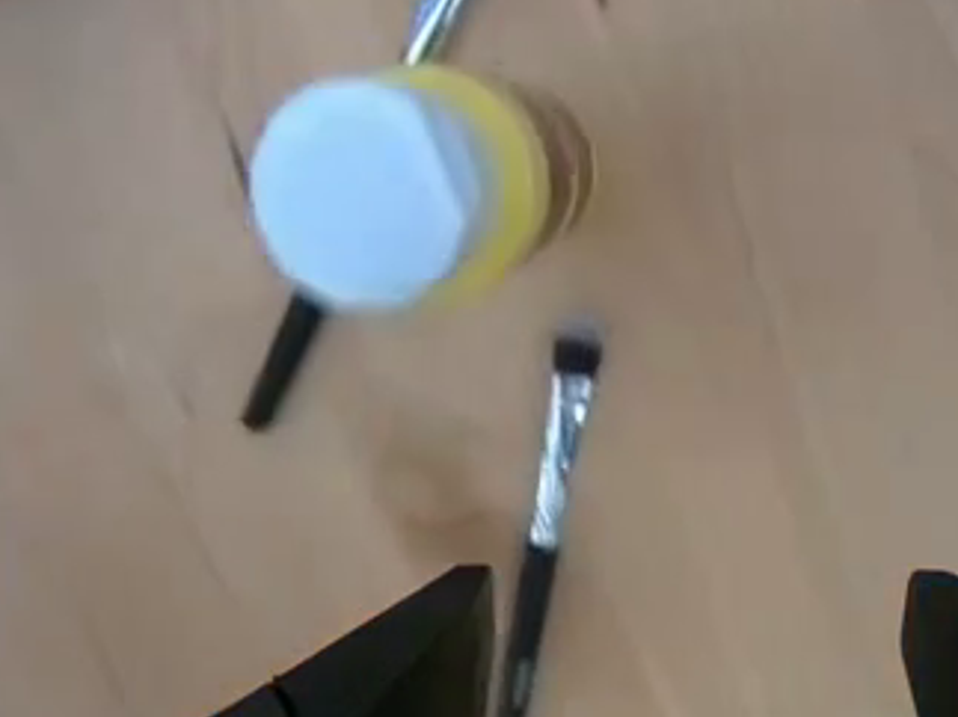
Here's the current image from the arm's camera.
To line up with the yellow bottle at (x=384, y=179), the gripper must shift left.
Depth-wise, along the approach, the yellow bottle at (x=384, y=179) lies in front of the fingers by 1.7 cm.
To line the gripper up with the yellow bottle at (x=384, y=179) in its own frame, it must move 4.6 cm up.
